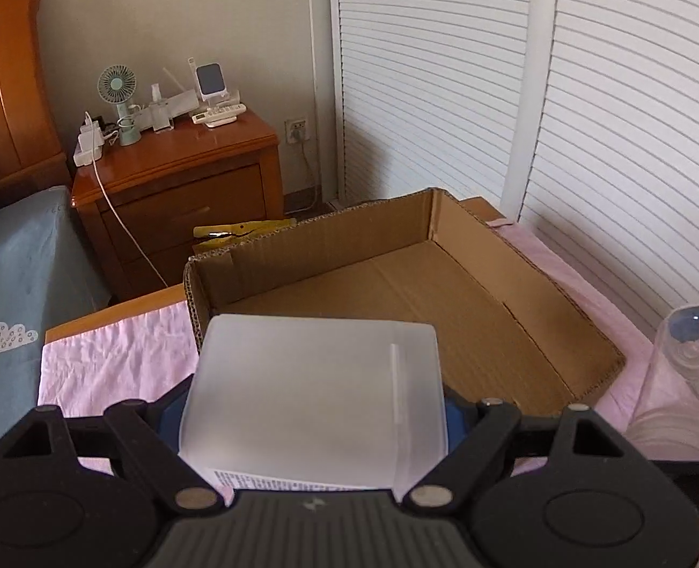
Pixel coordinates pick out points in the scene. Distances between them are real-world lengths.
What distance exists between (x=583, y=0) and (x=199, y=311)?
0.612 metres

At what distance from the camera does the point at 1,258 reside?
1.804 ft

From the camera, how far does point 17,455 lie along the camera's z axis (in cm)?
5.9

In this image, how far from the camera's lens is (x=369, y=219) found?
1.205 feet

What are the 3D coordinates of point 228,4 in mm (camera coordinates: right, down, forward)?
(-322, -797, 894)

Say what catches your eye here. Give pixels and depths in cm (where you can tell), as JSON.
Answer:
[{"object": "wooden nightstand", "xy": [179, 182], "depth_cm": 77.4}, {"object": "open cardboard box", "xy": [425, 291], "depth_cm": 36.0}, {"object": "jar", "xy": [688, 370]}, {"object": "frosted white plastic box", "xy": [319, 397], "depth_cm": 11.3}]

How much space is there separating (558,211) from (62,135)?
1.180 metres

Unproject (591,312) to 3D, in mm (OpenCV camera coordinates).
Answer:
(244, 28, 347)

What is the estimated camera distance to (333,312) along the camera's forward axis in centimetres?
34.6

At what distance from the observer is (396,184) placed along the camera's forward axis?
1.102 m

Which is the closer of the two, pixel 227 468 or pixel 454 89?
pixel 227 468

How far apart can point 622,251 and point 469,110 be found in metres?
0.417

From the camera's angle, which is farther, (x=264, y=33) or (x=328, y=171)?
(x=328, y=171)

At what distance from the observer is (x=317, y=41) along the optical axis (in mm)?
1079

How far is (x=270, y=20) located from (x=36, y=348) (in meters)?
1.061

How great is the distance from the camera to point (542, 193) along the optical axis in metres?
0.614

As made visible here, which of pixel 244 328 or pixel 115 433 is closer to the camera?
pixel 115 433

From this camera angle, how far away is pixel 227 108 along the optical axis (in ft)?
2.900
